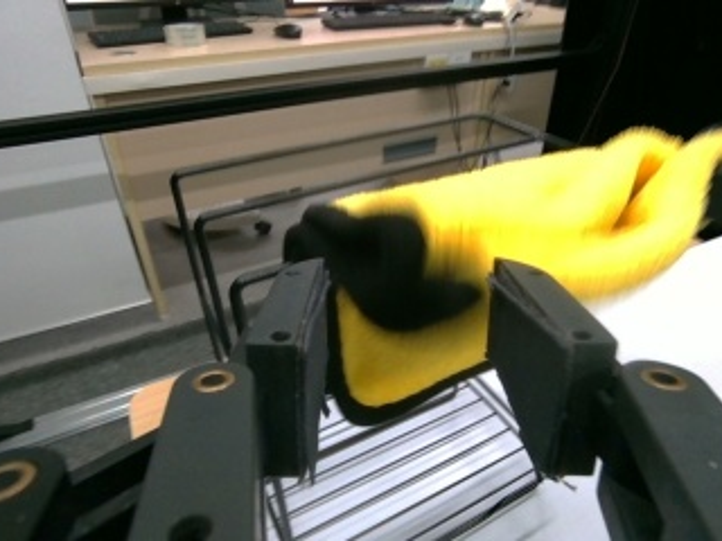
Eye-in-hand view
front-most of the point at (x=648, y=226), the point at (x=339, y=438) = the point at (x=648, y=226)
Euclidean the point at (x=481, y=479)–the point at (x=339, y=438) = 12.1 centimeters
depth at the point at (x=506, y=64) = 126.6 centimeters
shallower of the point at (x=531, y=323) and the point at (x=204, y=343) = the point at (x=531, y=323)
